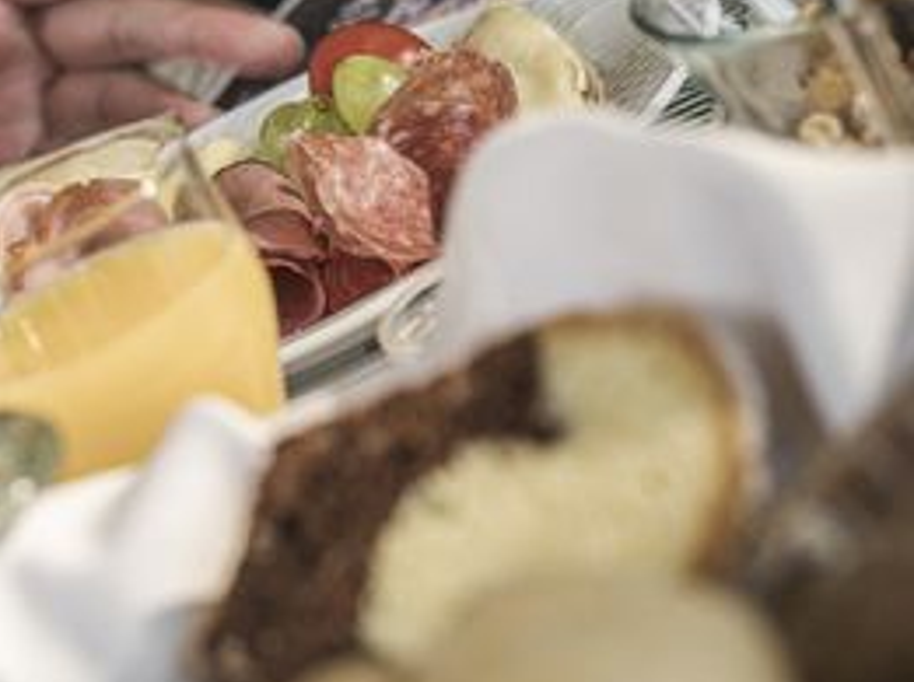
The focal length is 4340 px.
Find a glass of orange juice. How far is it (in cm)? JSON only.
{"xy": [99, 295], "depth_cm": 105.5}
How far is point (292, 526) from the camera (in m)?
0.851
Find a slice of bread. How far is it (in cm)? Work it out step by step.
Pixel: (485, 491)
Endpoints: (211, 624), (737, 386)
Size in pixels = sqrt((737 - 211)^2 + (624 - 386)^2) = 577 px
Actual size: about 11.0 cm
Distance = focal length * actual size / size in pixels = 4340 * 11.0 / 577 = 82.7 cm
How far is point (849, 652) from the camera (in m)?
0.763
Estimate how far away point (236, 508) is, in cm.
87.0
